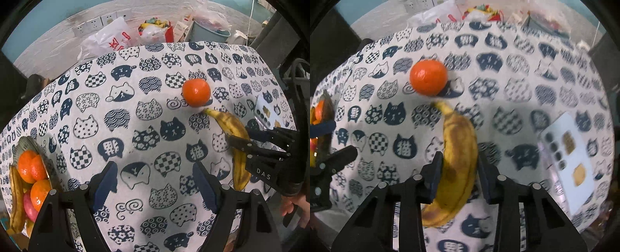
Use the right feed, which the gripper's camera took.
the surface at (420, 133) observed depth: 0.147 m
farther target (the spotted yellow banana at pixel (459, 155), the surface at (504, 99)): The surface at (504, 99)
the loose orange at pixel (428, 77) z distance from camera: 0.123 m
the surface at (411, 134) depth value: 0.148 m
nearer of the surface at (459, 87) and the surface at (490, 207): The surface at (490, 207)
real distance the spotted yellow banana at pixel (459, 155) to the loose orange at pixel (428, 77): 0.088 m
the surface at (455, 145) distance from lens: 0.110 m
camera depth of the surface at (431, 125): 0.149 m
